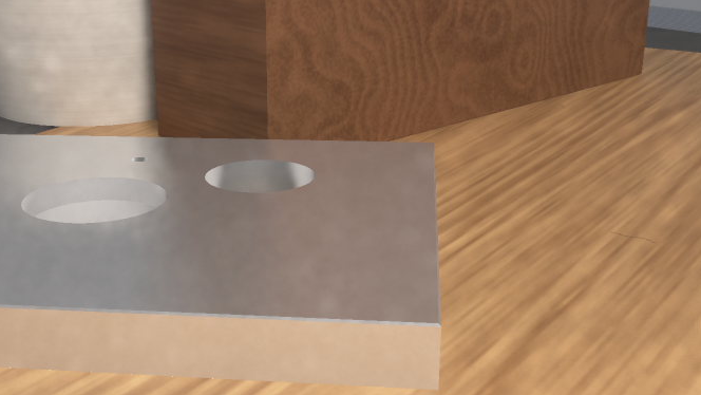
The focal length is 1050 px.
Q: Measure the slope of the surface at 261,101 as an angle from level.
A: approximately 90 degrees
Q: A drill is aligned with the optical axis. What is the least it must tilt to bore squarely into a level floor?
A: approximately 72 degrees
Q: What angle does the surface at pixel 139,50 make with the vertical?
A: approximately 10 degrees
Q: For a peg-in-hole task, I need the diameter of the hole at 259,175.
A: approximately 3 centimeters
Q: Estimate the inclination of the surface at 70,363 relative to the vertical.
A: approximately 0 degrees
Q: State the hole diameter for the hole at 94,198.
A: approximately 4 centimeters
